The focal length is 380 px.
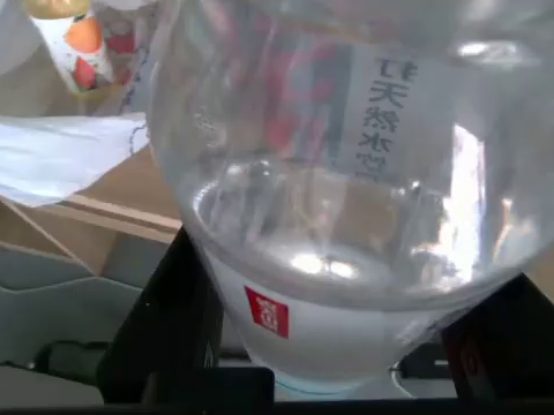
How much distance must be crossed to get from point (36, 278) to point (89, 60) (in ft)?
2.770

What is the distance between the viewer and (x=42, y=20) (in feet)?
1.230

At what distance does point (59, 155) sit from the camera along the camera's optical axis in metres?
0.361

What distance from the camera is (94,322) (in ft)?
3.356

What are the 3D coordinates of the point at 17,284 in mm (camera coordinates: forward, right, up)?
(1034, -717, -212)

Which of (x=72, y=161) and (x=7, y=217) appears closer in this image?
(x=72, y=161)

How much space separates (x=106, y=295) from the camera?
1.057 m

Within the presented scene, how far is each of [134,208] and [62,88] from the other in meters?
0.193

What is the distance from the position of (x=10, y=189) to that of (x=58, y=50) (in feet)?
0.529

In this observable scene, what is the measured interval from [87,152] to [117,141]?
0.100 feet

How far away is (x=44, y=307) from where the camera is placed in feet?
3.345

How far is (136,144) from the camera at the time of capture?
39.9 centimetres

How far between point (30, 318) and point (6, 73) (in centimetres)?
83.3

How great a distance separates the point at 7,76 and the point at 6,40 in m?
0.039

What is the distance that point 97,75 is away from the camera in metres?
0.471

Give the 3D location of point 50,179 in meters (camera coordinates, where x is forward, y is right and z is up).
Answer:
(0.373, -0.226, 0.028)

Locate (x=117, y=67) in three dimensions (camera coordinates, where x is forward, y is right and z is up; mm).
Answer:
(499, -214, 188)

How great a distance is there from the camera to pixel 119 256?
1.109 meters

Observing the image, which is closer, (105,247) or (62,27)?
(62,27)

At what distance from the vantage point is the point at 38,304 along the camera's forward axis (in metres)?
1.020
